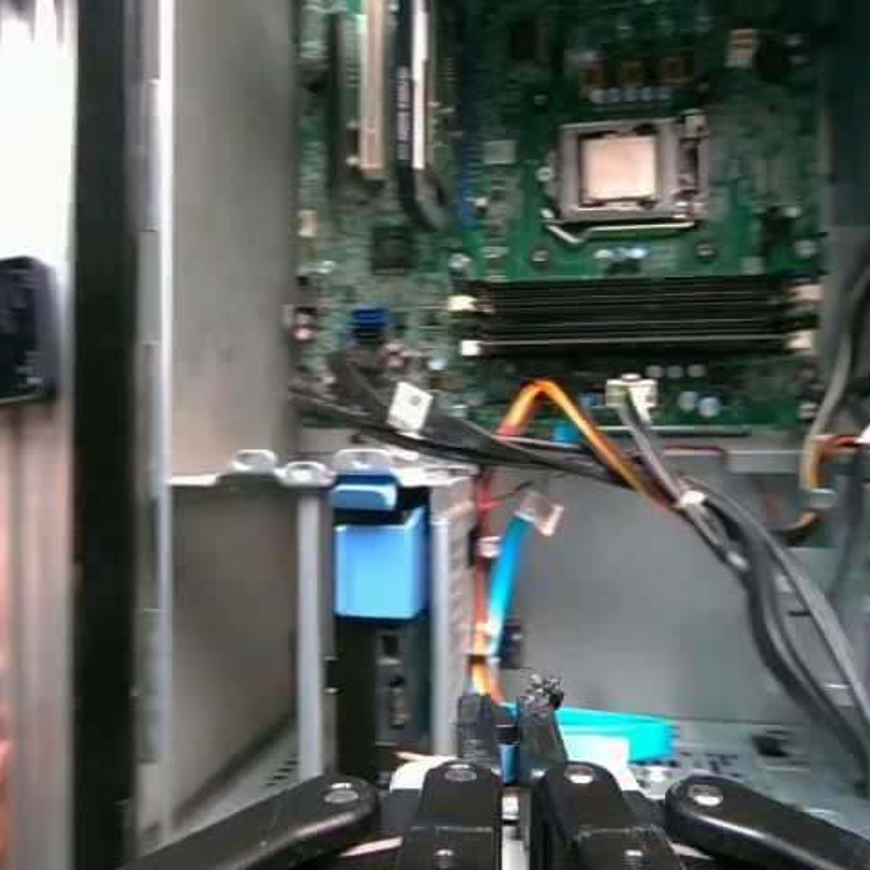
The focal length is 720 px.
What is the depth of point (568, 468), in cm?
28.3
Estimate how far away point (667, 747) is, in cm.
32.0
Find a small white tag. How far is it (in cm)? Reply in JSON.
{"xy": [412, 403], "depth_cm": 27.5}
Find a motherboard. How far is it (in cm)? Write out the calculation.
Location: (564, 191)
Edges: (299, 216), (820, 216)
Apparent size = 820 - 299 = 521 px
Real size ~ 24.5 cm
Distance = focal length * real size / apparent size = 720 * 24.5 / 521 = 33.9 cm
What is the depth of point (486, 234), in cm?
34.2
